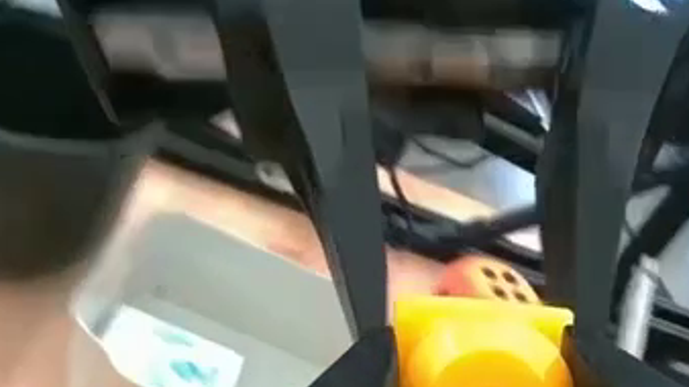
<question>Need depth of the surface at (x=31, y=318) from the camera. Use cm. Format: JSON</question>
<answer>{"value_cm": 46.1}</answer>
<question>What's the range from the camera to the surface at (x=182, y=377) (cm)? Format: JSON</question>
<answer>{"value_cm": 44.4}</answer>
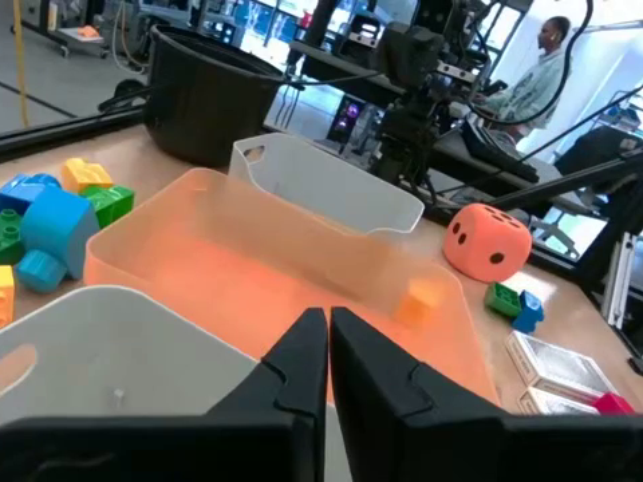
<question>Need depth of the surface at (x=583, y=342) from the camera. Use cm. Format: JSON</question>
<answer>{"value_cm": 54.7}</answer>
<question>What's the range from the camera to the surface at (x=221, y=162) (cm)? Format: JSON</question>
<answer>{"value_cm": 53.0}</answer>
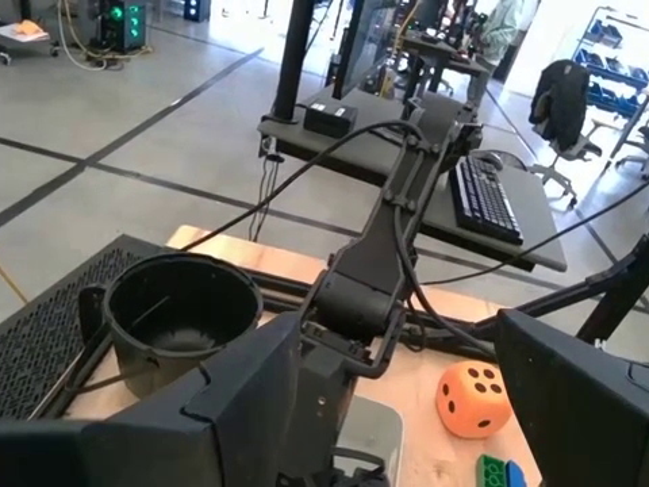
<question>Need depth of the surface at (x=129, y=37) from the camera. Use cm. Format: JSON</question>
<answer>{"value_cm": 425.7}</answer>
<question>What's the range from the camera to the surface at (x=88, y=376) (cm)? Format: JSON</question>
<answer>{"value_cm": 56.0}</answer>
